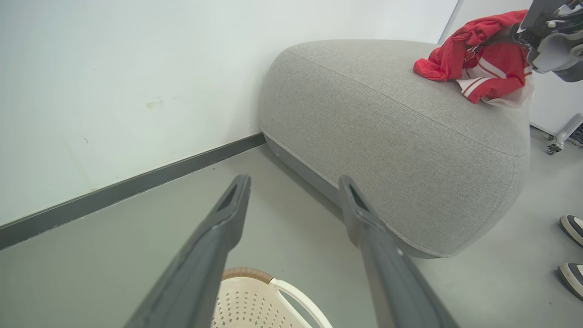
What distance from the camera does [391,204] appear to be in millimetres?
406

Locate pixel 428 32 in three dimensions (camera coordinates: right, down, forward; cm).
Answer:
(77.1, -80.6, 120.4)

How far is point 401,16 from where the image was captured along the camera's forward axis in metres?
0.890

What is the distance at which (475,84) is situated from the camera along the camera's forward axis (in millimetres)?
361

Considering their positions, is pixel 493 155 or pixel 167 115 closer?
pixel 493 155

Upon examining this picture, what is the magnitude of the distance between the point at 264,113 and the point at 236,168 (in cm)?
18.0

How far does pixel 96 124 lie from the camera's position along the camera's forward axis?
378mm

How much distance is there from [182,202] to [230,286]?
30.0cm

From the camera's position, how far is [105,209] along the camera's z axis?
0.466m

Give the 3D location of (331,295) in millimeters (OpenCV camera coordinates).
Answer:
(77, 240, 430)

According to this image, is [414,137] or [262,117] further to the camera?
[262,117]

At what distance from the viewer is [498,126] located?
1.097 ft

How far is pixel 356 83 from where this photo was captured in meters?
0.403

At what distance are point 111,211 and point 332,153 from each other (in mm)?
495

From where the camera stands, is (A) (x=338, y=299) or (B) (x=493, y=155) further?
(A) (x=338, y=299)

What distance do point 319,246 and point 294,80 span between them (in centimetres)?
37.4

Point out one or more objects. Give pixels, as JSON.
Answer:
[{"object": "white stand", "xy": [553, 148]}]

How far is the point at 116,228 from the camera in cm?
44.1
